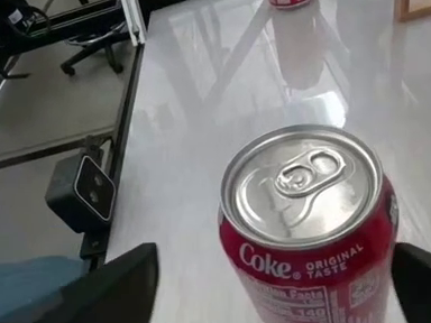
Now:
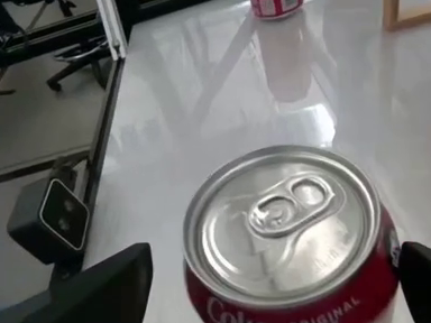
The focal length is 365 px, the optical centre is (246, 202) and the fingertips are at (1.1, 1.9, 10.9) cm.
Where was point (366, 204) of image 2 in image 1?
[371, 173]
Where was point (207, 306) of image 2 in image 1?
[239, 251]
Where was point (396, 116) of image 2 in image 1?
[407, 104]
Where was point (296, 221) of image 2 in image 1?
[314, 185]
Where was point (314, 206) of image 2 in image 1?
[328, 174]
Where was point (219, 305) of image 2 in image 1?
[250, 249]
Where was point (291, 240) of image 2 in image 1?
[309, 199]
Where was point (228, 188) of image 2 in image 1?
[257, 159]
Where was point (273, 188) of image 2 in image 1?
[295, 159]
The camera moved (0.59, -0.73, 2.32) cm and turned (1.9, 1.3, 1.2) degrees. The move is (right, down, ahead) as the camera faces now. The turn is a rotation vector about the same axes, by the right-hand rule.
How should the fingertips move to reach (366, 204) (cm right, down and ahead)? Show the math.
Same point in image 1: (371, 173)
Lens distortion: small
Corrected for the turn = (371, 173) rotated by (-1.9, -1.3, -1.2) degrees = (361, 183)
Shift in y = 183 - 204 = -21 px
Pixels from centre = 183 - 202 = -19 px
Depth = (focal length * move down - pixels from centre * move ahead) / shift = (365 * (-0.73) - (-19) * 2.32) / (-21) = (-266.45 - (-44.08)) / (-21) = -222.37 / (-21) = 10.6 cm
Right of the camera = (x - centre x) * depth / focal length = (366 - 246) * 10.6 / 365 = 3.5 cm
Down from the camera = (y - centre y) * depth / focal length = (204 - 202) * 10.6 / 365 = 0.1 cm
From the fingertips = (right, down, depth) - fingertips = (3.5, 0.1, 10.6) - (1.1, 1.9, 10.9) = (2.4, -1.8, -0.3) cm
Between the fingers? no
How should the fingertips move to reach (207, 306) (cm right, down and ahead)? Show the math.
Same point in image 1: (239, 251)
Lens distortion: small
Corrected for the turn = (239, 251) rotated by (-1.9, -1.3, -1.2) degrees = (232, 264)
Shift in y = 264 - 306 = -42 px
Pixels from centre = 264 - 202 = 62 px
Depth = (focal length * move down - pixels from centre * move ahead) / shift = (365 * (-0.73) - 62 * 2.32) / (-42) = (-266.45 - 143.84) / (-42) = -410.29 / (-42) = 9.8 cm
Right of the camera = (x - centre x) * depth / focal length = (207 - 246) * 9.8 / 365 = -1.0 cm
Down from the camera = (y - centre y) * depth / focal length = (306 - 202) * 9.8 / 365 = 2.8 cm
From the fingertips = (right, down, depth) - fingertips = (-1.0, 2.8, 9.8) - (1.1, 1.9, 10.9) = (-2.1, 0.9, -1.1) cm
Between the fingers? maybe
